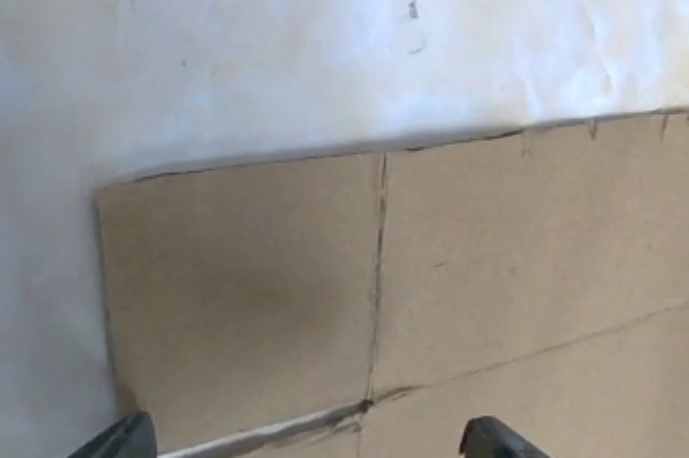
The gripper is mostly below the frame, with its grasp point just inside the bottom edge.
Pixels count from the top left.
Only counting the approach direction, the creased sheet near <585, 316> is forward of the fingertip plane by 6.3 centimeters.
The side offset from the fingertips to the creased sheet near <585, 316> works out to 7.4 centimeters to the right.
